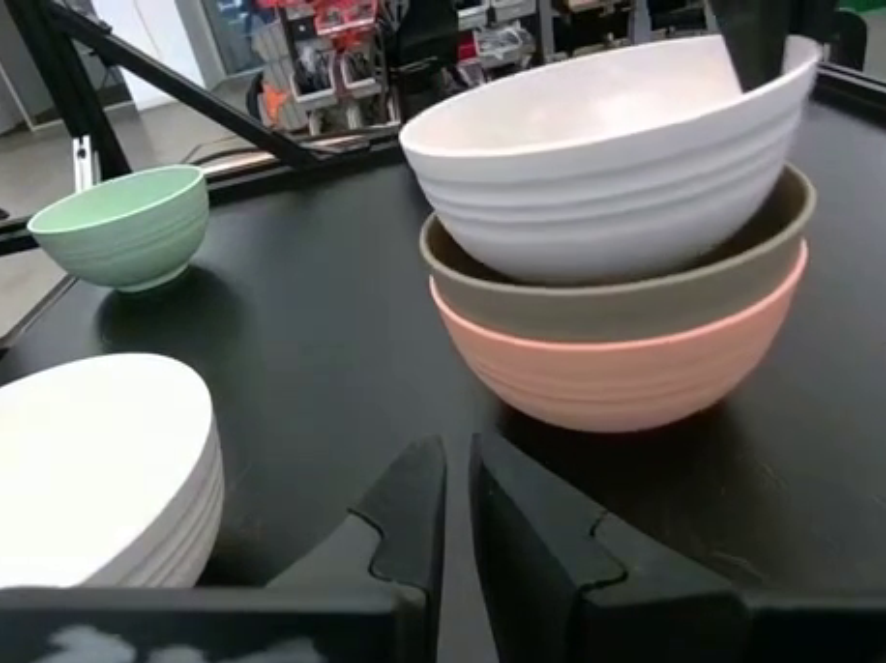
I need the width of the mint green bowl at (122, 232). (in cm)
Roughly 12.5 cm.
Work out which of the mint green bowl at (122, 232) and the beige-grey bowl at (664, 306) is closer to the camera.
The beige-grey bowl.
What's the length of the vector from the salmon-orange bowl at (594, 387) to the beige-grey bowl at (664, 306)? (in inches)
Roughly 1.6 in.
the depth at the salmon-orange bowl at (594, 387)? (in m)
Roughly 0.230 m.
